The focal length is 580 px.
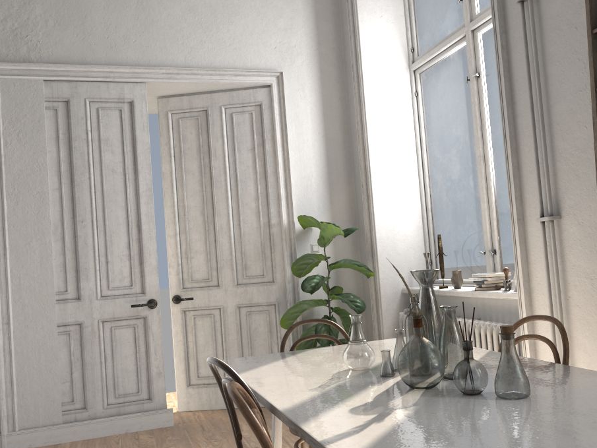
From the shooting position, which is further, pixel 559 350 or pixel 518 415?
pixel 559 350

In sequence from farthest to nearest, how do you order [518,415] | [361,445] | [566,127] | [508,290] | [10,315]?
[10,315] > [508,290] > [566,127] > [518,415] > [361,445]

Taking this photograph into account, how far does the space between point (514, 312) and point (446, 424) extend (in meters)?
2.41

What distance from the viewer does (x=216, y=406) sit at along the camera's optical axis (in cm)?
510

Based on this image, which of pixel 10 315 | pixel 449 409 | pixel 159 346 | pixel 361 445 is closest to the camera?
pixel 361 445

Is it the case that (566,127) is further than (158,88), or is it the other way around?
(158,88)

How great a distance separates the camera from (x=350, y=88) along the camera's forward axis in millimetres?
5332

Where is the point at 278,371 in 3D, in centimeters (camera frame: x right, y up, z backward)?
(-8, -62, -246)

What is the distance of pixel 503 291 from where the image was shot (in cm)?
377

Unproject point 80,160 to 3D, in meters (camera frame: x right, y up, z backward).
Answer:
(-1.74, 0.51, -4.69)

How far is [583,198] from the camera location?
9.11 ft

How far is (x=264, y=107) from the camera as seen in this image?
5.21m

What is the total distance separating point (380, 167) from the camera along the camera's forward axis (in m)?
5.06

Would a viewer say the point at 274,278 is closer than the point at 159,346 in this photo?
No

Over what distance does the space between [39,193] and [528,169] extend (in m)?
3.54

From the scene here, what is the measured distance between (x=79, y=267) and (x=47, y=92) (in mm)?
1404

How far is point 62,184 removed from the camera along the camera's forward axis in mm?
4639

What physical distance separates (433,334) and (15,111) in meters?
3.79

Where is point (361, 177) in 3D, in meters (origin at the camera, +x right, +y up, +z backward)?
(0.55, 0.40, -5.11)

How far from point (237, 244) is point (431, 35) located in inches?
95.6

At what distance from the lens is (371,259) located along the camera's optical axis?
505 centimetres

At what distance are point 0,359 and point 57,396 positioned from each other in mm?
502

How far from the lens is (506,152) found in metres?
3.28
